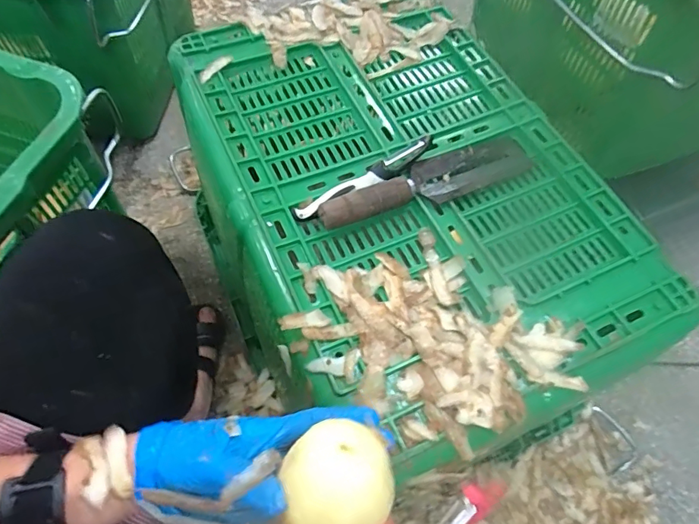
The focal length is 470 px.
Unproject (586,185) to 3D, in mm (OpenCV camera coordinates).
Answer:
(254, -82, 499)

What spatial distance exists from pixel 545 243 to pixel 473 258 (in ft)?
0.258

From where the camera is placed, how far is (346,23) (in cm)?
60.3

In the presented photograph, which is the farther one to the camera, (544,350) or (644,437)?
(644,437)

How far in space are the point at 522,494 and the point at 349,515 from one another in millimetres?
523

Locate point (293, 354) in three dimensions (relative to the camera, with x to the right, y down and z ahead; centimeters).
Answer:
(-5.0, 8.3, 41.4)

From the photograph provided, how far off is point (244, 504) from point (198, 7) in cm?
123.6

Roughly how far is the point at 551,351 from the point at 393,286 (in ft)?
0.495

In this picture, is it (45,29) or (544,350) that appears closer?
(544,350)

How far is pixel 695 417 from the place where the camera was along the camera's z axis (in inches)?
28.71

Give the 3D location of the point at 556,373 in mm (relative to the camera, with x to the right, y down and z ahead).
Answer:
(177, 96, 398)

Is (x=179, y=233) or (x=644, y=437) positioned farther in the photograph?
(x=179, y=233)

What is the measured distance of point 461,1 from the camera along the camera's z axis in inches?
45.26

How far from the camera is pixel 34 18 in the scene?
66.3 cm

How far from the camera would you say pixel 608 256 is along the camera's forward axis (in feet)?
1.518

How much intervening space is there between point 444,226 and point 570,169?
6.28 inches

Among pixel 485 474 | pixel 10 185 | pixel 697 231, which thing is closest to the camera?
pixel 10 185

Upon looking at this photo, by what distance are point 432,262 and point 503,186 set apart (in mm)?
130

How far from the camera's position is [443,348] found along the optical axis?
405 mm

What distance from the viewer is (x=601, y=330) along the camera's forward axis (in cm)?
42.3

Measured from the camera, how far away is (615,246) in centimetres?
46.7

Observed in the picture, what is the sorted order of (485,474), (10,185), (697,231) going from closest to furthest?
(10,185)
(485,474)
(697,231)

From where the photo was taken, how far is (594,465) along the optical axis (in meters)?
0.694
